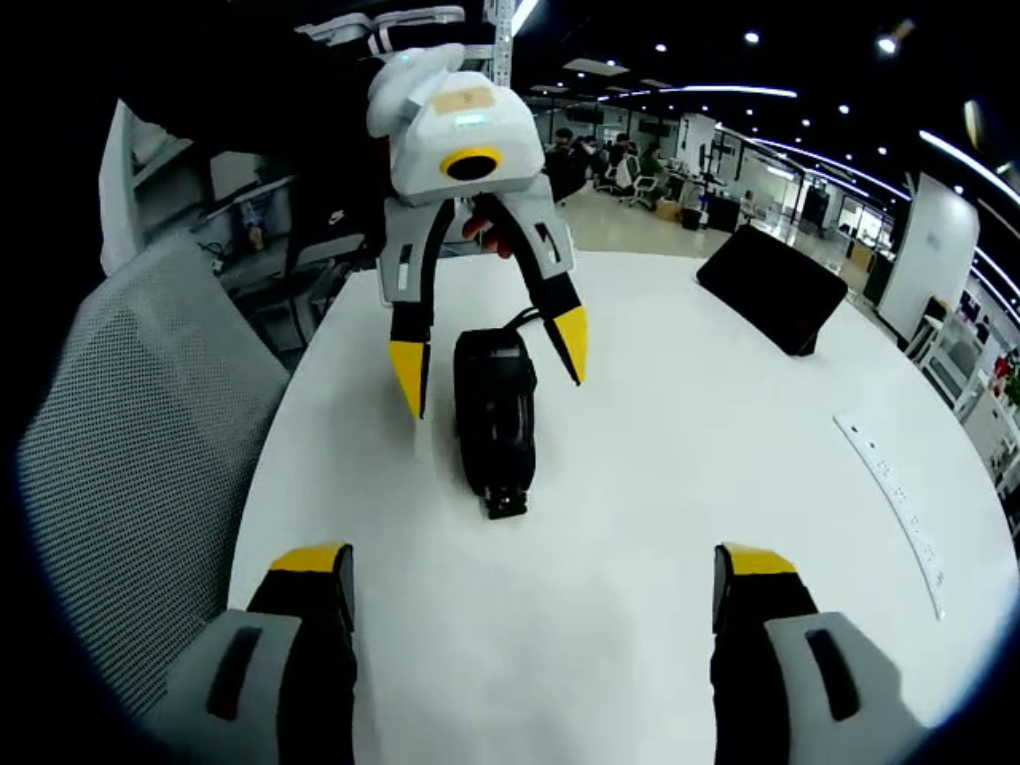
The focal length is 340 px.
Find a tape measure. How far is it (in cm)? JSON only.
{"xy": [493, 413], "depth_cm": 17.8}
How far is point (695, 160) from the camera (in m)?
3.984
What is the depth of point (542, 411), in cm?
26.8
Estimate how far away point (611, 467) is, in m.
0.229
